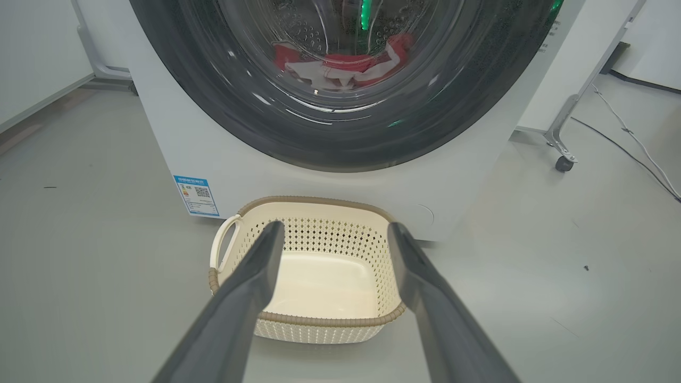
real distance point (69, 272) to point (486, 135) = 31 inches
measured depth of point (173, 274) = 19 inches
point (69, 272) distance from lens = 18 inches
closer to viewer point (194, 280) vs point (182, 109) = point (182, 109)
